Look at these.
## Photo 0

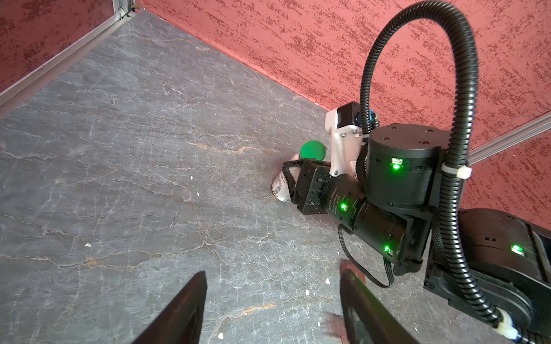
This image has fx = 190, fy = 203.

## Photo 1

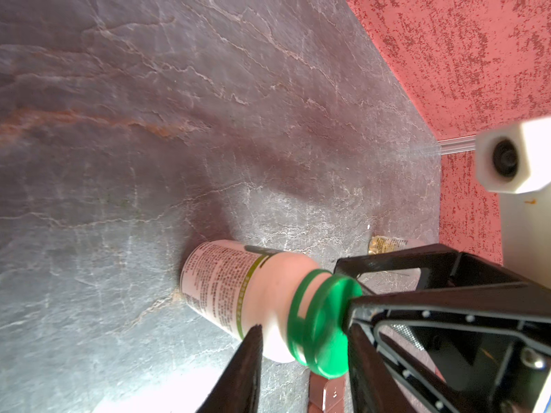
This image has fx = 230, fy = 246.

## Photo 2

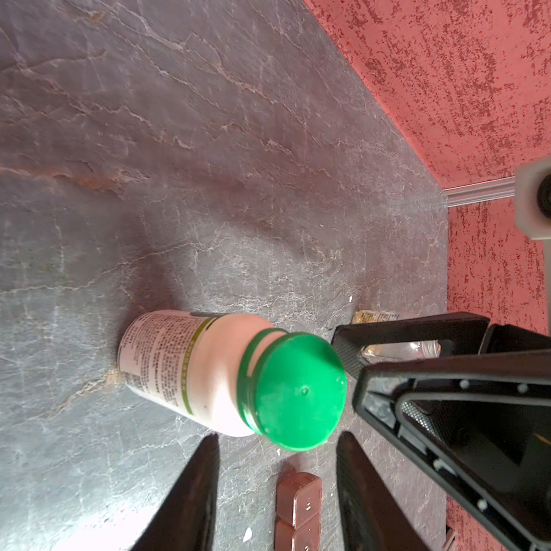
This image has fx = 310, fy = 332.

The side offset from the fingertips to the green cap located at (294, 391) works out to 0.7 centimetres to the right.
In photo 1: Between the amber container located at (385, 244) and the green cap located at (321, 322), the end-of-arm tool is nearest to the green cap.
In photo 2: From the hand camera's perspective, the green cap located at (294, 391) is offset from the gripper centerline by 0.4 centimetres up.
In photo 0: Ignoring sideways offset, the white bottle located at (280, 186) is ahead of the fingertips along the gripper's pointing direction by 24.0 centimetres.
